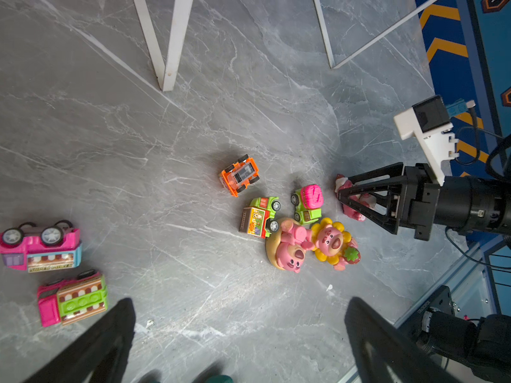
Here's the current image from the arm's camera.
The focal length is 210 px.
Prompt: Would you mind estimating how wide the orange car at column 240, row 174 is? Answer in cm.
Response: 2.9 centimetres.

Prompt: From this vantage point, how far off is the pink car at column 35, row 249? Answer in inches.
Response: 6.4 inches.

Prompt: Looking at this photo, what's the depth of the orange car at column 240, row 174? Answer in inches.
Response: 9.3 inches.

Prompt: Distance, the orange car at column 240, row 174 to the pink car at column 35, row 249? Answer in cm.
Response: 17.9 centimetres.

